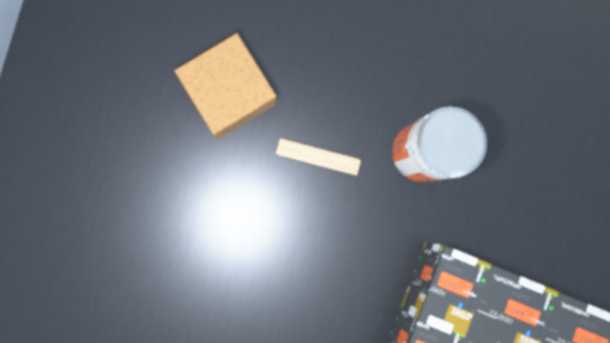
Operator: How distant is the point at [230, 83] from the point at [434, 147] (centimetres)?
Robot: 22 cm.
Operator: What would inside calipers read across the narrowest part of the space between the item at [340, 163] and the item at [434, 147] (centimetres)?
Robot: 4 cm.
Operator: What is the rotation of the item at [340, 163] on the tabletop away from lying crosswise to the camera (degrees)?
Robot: 14°.
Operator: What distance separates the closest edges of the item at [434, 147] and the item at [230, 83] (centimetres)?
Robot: 14 cm.
